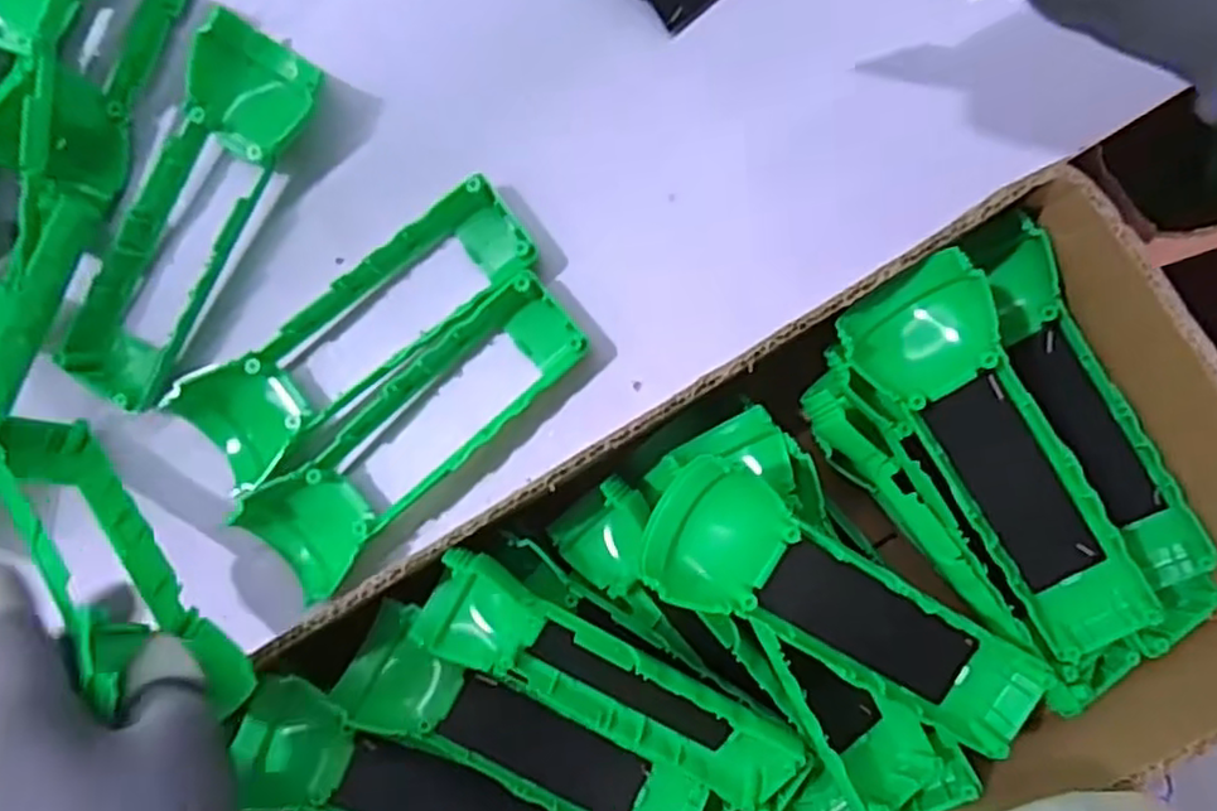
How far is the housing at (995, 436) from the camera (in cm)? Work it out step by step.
Edges: (869, 294), (1071, 664)
Real size: about 16.2 cm
Size in the image = sqrt((1071 - 869)^2 + (664 - 294)^2) = 422 px
Focal length: about 800 px
Depth = focal length * real size / size in the image = 800 * 16.2 / 422 = 30.7 cm
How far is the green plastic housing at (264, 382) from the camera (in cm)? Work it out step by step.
Edges: (209, 441), (506, 205)
Real size: about 15.7 cm
Size in the image = sqrt((506 - 209)^2 + (441 - 205)^2) = 379 px
Depth = focal length * real size / size in the image = 800 * 15.7 / 379 = 33.1 cm
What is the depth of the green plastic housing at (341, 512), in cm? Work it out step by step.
Edges: (276, 553), (553, 294)
Real size: about 15.9 cm
Size in the image = sqrt((553 - 276)^2 + (553 - 294)^2) = 379 px
Depth = focal length * real size / size in the image = 800 * 15.9 / 379 = 33.6 cm
